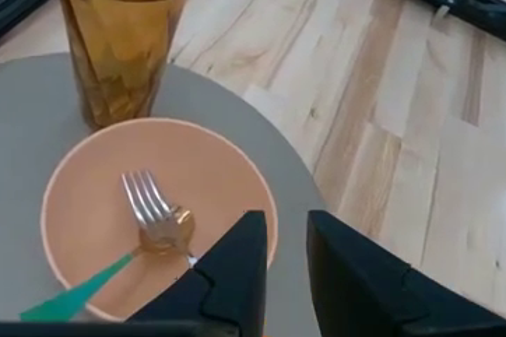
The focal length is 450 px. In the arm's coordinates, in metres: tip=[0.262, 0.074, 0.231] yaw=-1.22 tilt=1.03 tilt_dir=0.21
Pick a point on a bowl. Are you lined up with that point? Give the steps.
Bowl: pixel (77, 210)
Where the gripper would land if lowered vertically: below the image
Gap right in the image ≈ -0.086 m
Gap up in the image ≈ 0.107 m
Image right, in the arm's axes = (cos(yaw), sin(yaw)) = (cos(-1.22), sin(-1.22)) = (0.344, -0.939)
Image up, in the arm's axes = (-sin(yaw), cos(yaw)) = (0.939, 0.344)
Move = gap right × image right + gap up × image up = -0.086 × (0.344, -0.939) + 0.107 × (0.939, 0.344) = (0.071, 0.118) m
New position = tip + move = (0.262, 0.074) + (0.071, 0.118) = (0.333, 0.192) m
Length of the move = √(0.071² + 0.118²) = 0.138 m
Lined up (within 0.02 m)? 0.138 ≥ 0.02, so no
